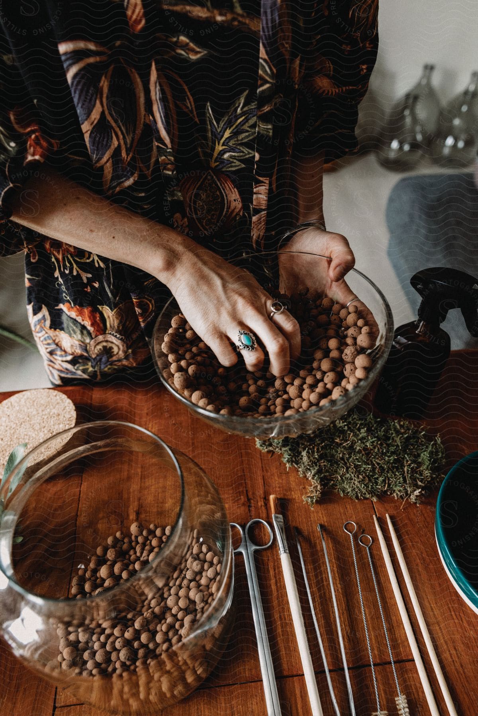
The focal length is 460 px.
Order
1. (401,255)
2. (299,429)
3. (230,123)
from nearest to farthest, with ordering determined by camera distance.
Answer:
(299,429) → (230,123) → (401,255)

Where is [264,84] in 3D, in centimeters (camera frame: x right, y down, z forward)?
(2, -24, 40)

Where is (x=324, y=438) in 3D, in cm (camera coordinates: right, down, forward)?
(9, 8, 48)

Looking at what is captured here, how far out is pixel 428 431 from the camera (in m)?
0.50

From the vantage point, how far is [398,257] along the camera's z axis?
2.77 ft

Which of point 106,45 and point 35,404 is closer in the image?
point 106,45

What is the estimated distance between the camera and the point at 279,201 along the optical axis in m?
0.49

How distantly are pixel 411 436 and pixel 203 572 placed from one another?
254 millimetres

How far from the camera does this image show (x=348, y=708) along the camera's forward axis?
1.15 ft

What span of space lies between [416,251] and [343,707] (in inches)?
28.1

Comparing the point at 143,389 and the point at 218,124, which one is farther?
the point at 143,389

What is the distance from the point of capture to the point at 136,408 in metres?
0.53

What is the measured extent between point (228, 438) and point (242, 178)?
0.89ft

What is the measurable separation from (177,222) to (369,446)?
30 centimetres

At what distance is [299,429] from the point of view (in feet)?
1.21

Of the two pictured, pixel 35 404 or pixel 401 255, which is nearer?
pixel 35 404

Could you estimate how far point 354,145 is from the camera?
1.79 feet

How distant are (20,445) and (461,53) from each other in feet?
2.51

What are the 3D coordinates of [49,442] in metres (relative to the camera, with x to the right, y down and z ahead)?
(-0.17, 0.08, 0.42)

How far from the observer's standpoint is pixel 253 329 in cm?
38

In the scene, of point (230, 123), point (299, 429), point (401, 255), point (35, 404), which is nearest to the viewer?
point (299, 429)

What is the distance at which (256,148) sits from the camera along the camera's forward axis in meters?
0.43

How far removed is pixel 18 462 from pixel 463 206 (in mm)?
790
